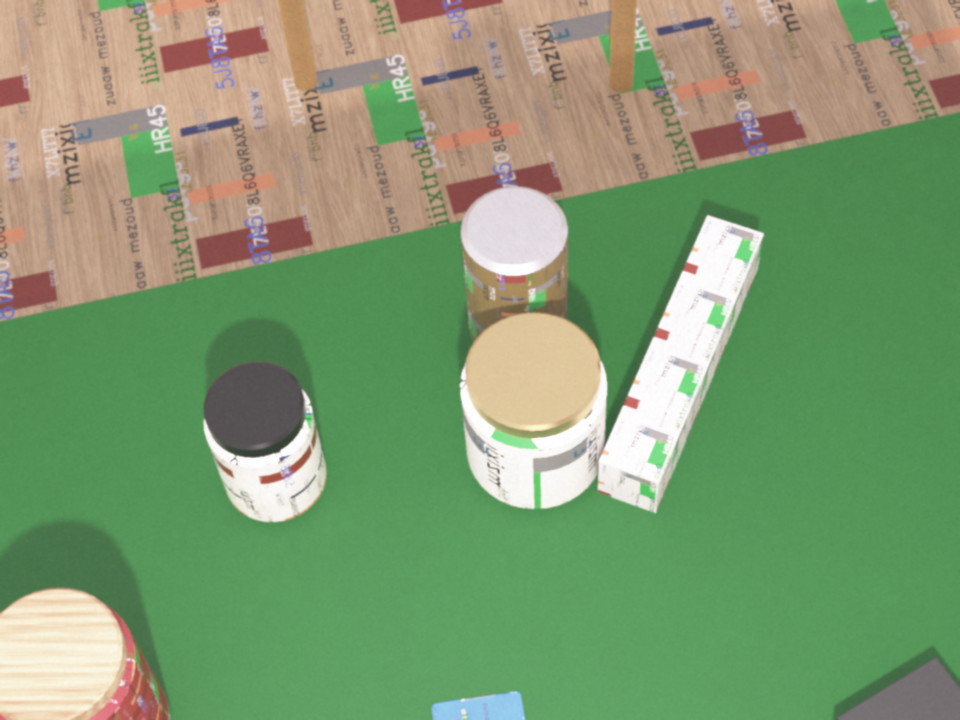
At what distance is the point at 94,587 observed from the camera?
113.3 cm

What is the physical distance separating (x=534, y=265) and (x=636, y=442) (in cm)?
12.8

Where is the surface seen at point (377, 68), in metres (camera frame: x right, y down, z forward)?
(-0.124, -0.354, 2.179)

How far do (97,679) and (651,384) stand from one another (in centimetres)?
39.2

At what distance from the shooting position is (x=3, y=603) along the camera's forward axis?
3.706ft

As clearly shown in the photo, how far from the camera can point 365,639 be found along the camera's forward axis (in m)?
1.108

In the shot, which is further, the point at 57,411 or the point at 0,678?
the point at 57,411

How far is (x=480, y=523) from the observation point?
3.754ft

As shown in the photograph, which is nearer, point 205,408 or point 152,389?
point 205,408

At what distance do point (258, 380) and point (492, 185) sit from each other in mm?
1033

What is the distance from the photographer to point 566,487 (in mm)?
1125

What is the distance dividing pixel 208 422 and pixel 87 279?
101.8 centimetres

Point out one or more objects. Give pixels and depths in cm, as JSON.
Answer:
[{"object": "can", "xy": [513, 257], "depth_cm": 109.9}]

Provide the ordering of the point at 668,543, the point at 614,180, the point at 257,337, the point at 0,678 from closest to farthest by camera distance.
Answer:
the point at 0,678 < the point at 668,543 < the point at 257,337 < the point at 614,180

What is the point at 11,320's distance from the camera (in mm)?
1235

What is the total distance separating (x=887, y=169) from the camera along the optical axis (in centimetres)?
127.0

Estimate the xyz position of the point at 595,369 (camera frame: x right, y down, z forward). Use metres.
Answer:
(0.069, 0.006, 1.074)

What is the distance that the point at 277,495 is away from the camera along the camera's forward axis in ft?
3.653
